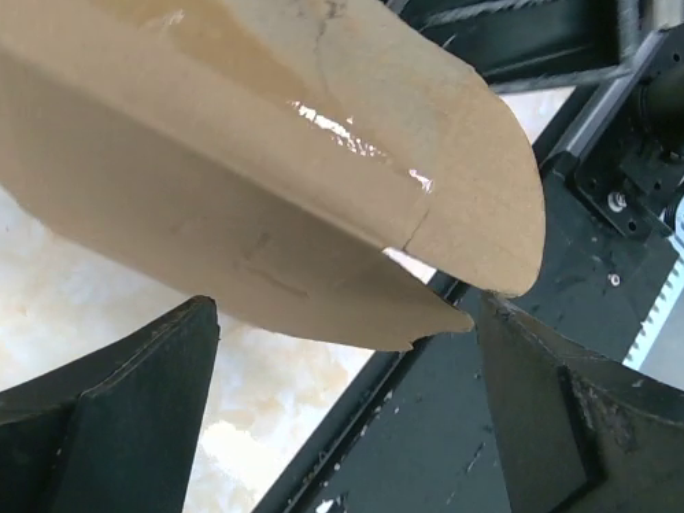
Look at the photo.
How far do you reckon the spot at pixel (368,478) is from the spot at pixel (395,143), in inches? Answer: 8.6 in
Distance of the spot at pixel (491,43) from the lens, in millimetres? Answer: 150 mm
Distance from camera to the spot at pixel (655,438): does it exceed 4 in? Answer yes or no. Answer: no
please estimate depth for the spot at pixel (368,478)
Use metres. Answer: 0.285 m
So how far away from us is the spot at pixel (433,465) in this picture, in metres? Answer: 0.296 m
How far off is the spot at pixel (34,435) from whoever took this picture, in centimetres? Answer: 6.5 cm
